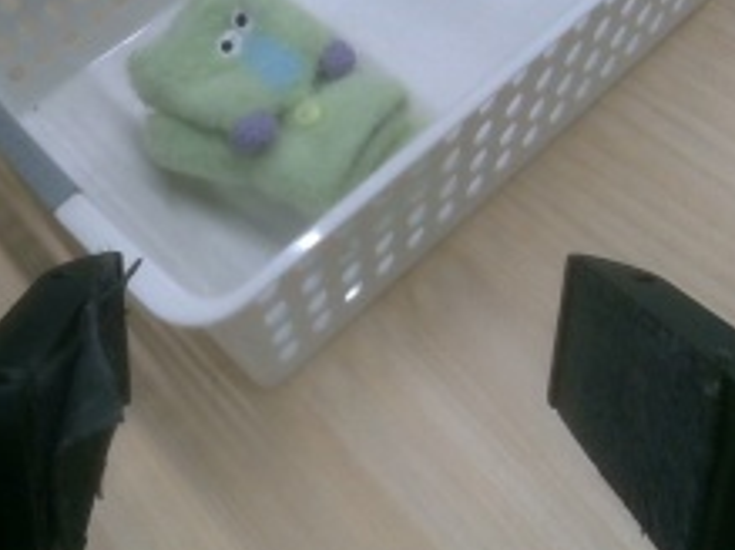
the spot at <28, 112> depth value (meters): 0.33
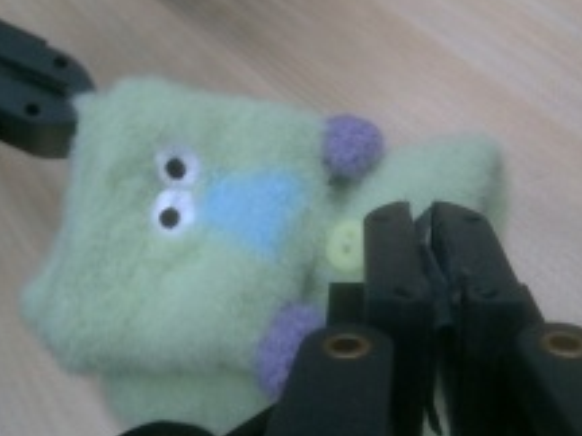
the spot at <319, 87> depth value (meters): 0.21
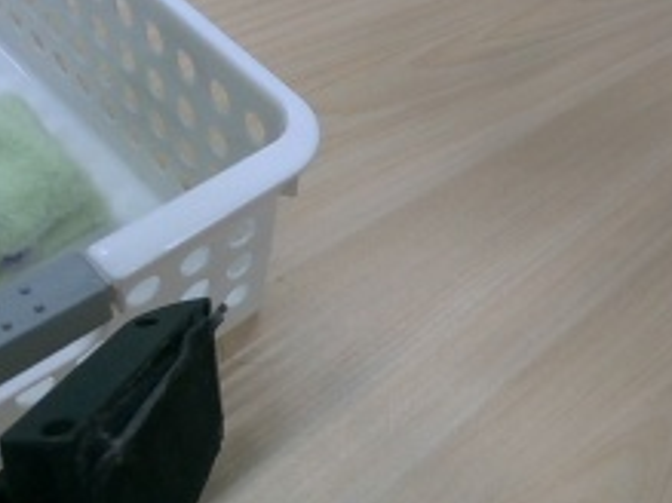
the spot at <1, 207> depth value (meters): 0.20
